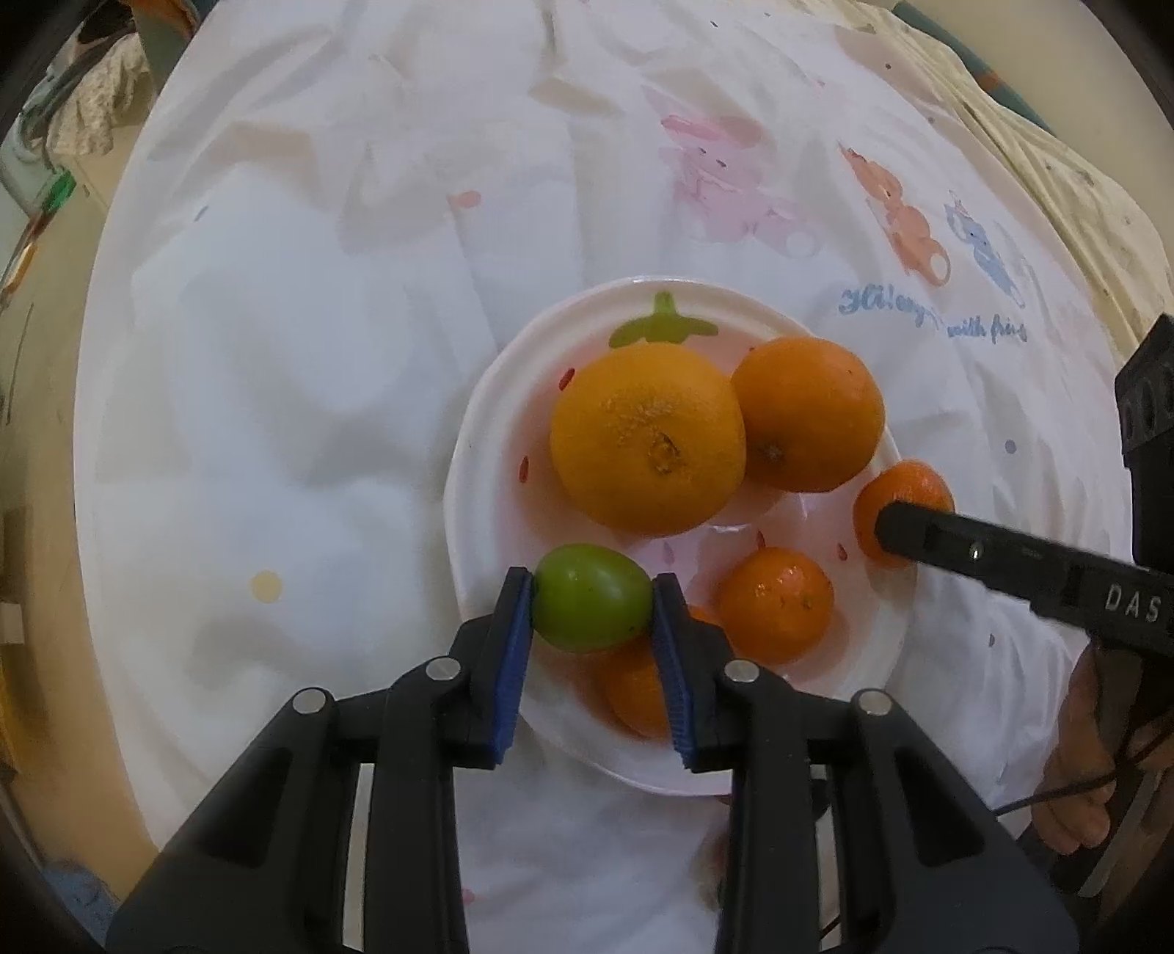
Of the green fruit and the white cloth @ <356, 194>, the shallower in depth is the green fruit.
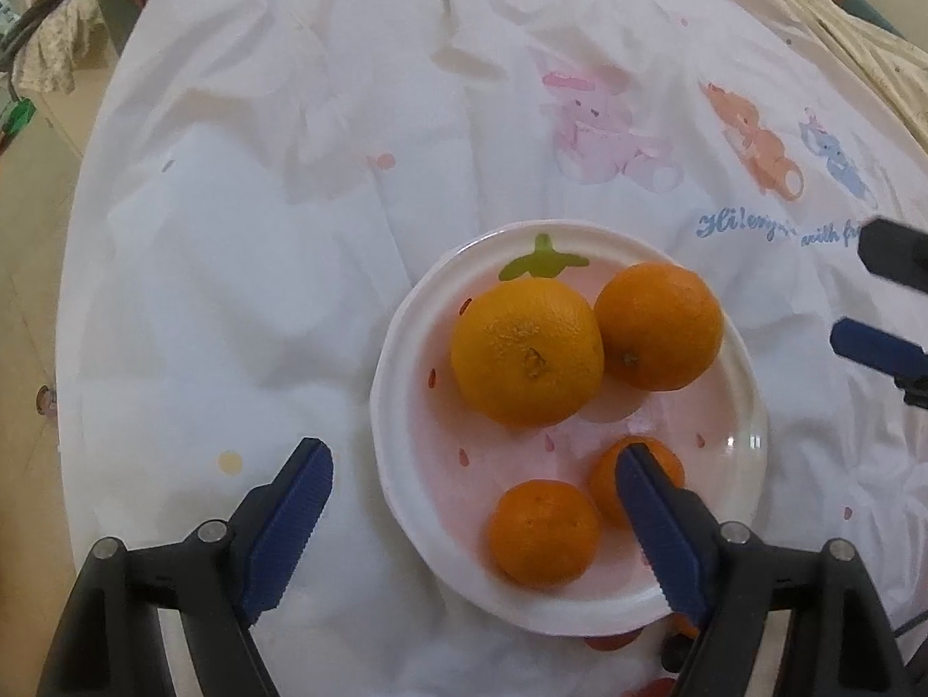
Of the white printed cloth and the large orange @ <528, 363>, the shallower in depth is the large orange.
